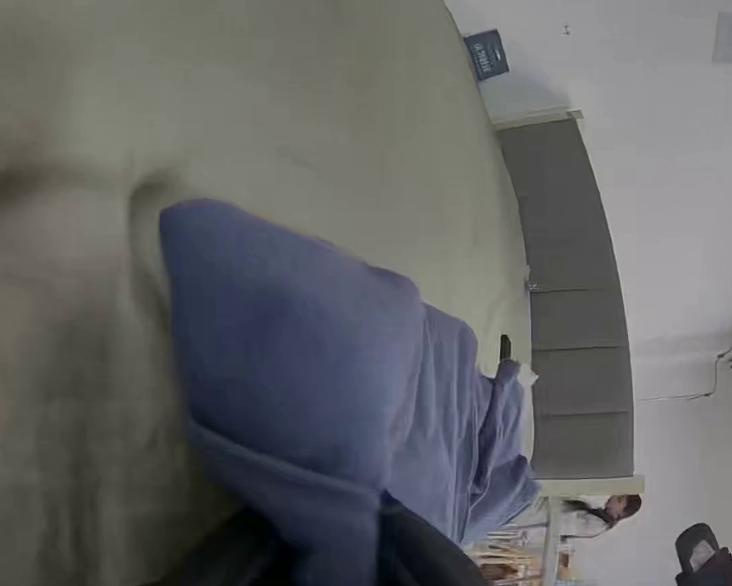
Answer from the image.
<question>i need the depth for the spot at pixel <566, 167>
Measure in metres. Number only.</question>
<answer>1.078</answer>
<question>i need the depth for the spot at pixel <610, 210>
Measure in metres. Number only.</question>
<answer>1.714</answer>
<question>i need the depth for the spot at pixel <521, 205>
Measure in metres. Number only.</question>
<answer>1.088</answer>
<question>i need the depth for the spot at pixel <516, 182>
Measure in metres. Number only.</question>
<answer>1.124</answer>
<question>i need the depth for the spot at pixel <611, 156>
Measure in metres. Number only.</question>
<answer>1.372</answer>
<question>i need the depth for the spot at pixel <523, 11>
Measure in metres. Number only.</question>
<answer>0.872</answer>
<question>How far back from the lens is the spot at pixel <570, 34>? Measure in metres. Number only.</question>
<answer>0.906</answer>
